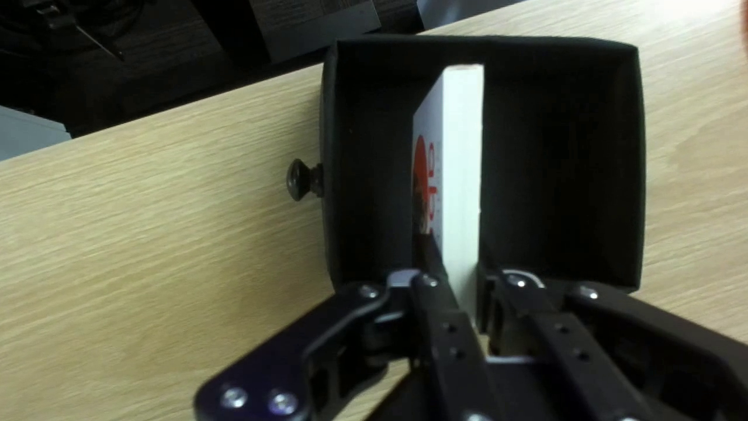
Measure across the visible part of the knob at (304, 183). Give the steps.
True size ≈ 1.8 cm
Opposite edges: (304, 163), (304, 196)
Size in pixels = 196 − 163 = 33 px
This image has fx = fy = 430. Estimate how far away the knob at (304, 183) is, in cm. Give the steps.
Distance from the camera = focal length × true size ÷ size in pixels = 430 × 1.8 ÷ 33 = 23.5 cm
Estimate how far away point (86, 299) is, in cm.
26.5
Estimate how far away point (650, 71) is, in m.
0.296
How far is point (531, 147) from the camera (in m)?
0.285
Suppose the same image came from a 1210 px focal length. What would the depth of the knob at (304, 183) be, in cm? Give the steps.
Distance from the camera = focal length × true size ÷ size in pixels = 1210 × 1.8 ÷ 33 = 66.0 cm
